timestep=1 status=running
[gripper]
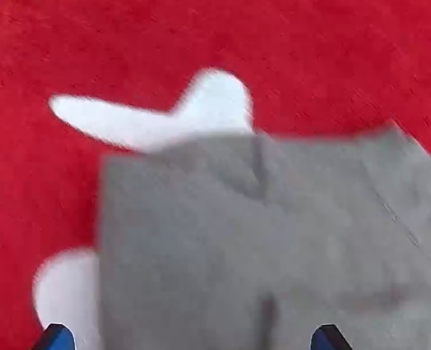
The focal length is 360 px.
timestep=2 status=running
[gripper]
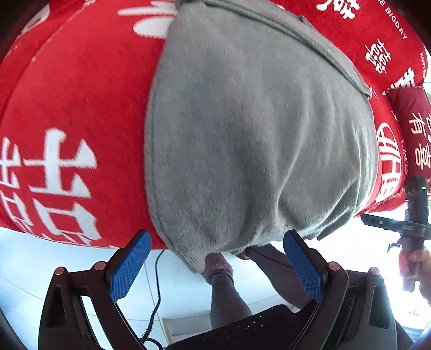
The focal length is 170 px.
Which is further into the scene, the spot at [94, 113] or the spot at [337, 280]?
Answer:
The spot at [94, 113].
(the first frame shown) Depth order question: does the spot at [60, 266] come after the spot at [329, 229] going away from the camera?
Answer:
No.
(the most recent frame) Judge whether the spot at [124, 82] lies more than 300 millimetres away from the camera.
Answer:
No.
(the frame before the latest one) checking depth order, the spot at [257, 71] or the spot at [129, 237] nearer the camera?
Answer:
The spot at [129, 237].
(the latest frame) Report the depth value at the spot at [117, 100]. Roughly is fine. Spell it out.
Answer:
One hundred thirty-five millimetres.
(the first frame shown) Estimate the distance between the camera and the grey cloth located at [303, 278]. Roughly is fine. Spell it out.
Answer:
One hundred seventy-six millimetres.
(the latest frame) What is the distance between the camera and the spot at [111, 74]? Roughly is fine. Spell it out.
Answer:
One hundred twenty-six millimetres.
